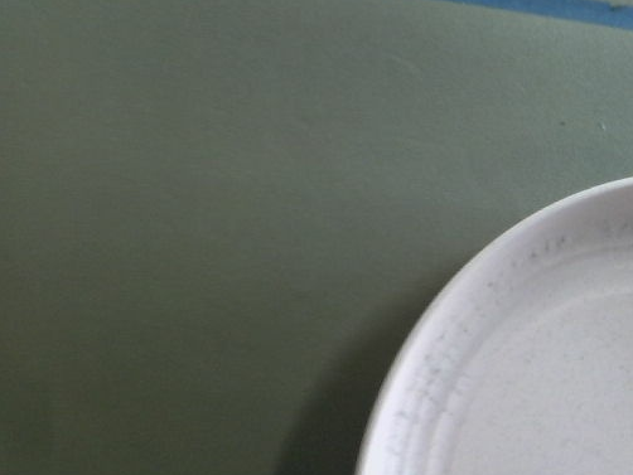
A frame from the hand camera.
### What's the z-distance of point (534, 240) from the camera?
In camera coordinates, point (534, 240) has a depth of 0.193 m.

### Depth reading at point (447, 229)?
Point (447, 229) sits 0.219 m from the camera.

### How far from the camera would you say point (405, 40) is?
Relative to the camera, point (405, 40) sits at a depth of 0.224 m.

